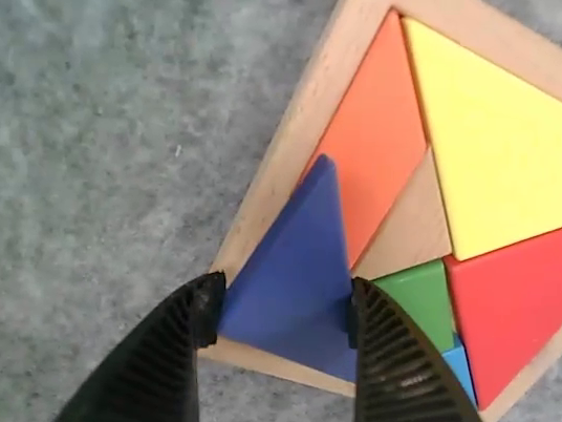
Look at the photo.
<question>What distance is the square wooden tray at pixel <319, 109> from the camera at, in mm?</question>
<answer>117 mm from the camera.</answer>
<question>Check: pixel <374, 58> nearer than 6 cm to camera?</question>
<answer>No.</answer>
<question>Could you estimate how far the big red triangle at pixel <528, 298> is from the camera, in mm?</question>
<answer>Roughly 157 mm.</answer>
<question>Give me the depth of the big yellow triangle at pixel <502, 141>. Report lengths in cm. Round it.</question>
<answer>It's about 13 cm away.</answer>
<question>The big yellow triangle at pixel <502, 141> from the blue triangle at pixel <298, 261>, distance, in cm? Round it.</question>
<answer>Roughly 7 cm in a straight line.</answer>
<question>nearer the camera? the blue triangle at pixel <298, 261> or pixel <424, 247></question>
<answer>Going with the blue triangle at pixel <298, 261>.</answer>
